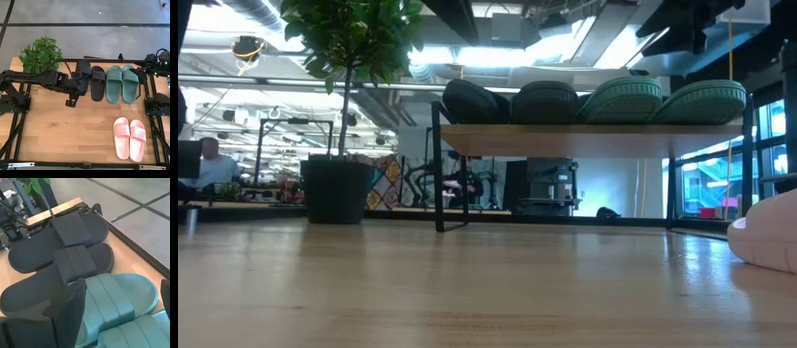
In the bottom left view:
camera depth of the green slide at (x=115, y=296): 22.4 centimeters.
camera depth of the point at (x=77, y=330): 9.2 centimeters.
camera depth of the point at (x=159, y=221): 195.9 centimeters.
camera depth of the point at (x=64, y=321): 7.3 centimeters.
